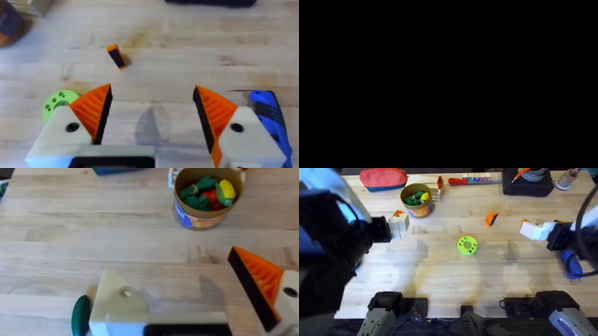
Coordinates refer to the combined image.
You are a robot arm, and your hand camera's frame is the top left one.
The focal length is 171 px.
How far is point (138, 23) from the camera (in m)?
0.448
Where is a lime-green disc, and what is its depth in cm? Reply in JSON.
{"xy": [58, 100], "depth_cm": 37.3}
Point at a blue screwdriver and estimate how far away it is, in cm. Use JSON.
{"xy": [266, 109], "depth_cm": 31.8}
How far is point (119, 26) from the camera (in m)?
0.450
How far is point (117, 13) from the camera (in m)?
0.464
